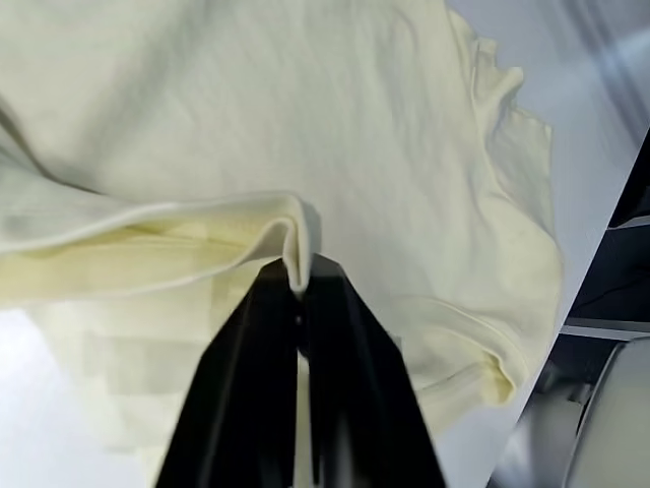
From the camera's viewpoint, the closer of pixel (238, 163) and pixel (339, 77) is pixel (238, 163).
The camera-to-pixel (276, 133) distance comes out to 0.17 meters.
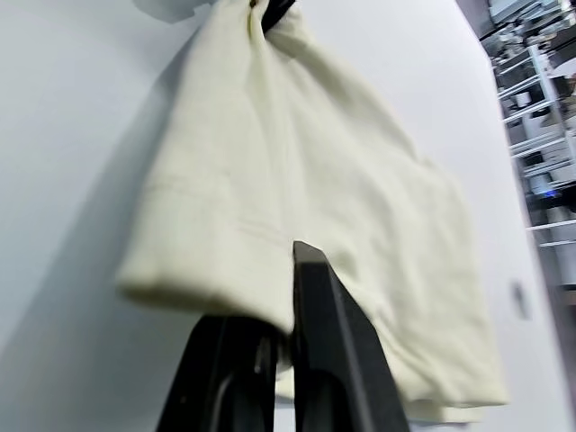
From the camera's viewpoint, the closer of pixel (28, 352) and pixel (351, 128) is pixel (28, 352).
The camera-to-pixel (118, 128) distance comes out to 0.11 meters.
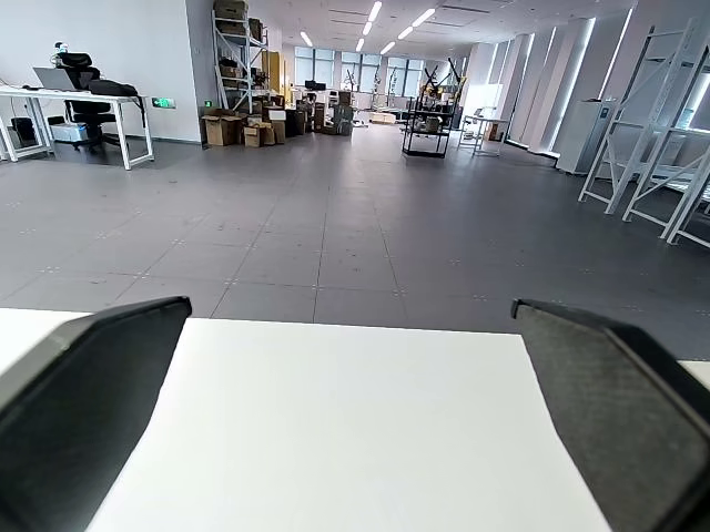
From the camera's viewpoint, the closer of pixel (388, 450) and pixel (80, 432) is pixel (80, 432).
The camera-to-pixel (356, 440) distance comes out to 0.32 meters.
